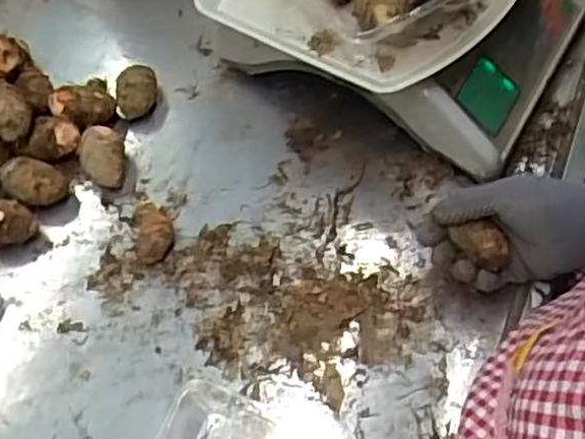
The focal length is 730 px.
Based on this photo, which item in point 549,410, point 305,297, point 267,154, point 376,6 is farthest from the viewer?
point 267,154

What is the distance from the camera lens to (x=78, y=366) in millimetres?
614

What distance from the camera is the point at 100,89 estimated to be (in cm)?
72.2

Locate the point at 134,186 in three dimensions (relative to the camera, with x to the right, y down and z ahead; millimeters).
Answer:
(-150, -32, 701)

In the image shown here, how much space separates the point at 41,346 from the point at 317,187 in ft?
0.904

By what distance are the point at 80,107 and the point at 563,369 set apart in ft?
1.753

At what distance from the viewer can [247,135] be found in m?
0.709

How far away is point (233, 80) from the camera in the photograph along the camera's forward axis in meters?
0.732

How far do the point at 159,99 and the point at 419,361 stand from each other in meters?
0.364

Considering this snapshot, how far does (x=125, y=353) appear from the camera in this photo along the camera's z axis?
616mm

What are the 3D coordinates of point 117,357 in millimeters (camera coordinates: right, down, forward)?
(-144, 113, 614)

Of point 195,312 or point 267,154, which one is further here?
point 267,154

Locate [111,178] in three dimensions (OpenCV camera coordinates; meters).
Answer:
(-0.167, -0.038, 0.681)

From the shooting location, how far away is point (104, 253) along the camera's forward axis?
66.5cm

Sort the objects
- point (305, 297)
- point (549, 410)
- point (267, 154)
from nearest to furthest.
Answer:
point (549, 410)
point (305, 297)
point (267, 154)

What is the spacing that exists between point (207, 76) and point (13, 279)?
0.266 m

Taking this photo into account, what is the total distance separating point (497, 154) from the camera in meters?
0.673

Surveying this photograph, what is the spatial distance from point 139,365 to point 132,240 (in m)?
0.119

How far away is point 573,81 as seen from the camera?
69.1 centimetres

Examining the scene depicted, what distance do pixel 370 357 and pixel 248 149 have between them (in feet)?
0.762

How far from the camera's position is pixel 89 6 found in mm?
807

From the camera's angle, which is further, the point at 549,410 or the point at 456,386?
the point at 456,386

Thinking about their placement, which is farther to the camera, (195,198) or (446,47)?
(195,198)
